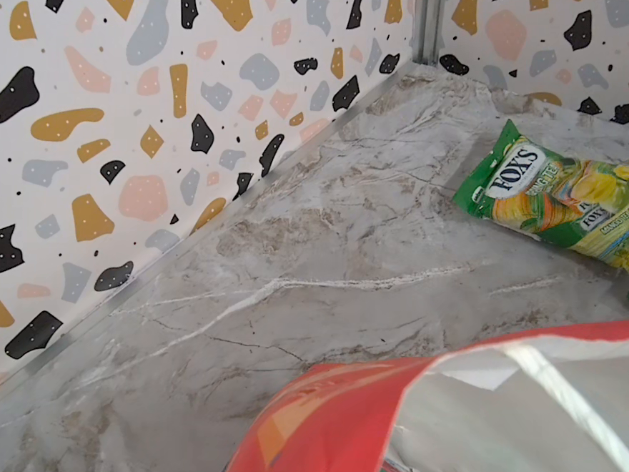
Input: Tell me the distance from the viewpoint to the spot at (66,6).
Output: The spot at (66,6) sits about 38.6 cm away.
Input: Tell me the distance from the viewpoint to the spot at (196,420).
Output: The spot at (196,420) sits about 39.0 cm away.
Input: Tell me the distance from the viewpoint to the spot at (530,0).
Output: The spot at (530,0) sits about 68.1 cm away.
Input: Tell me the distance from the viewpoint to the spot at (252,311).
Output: The spot at (252,311) sits about 46.5 cm away.
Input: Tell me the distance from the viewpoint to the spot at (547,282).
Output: The spot at (547,282) sits about 45.7 cm away.
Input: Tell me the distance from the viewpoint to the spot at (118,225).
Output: The spot at (118,225) sits about 49.5 cm away.
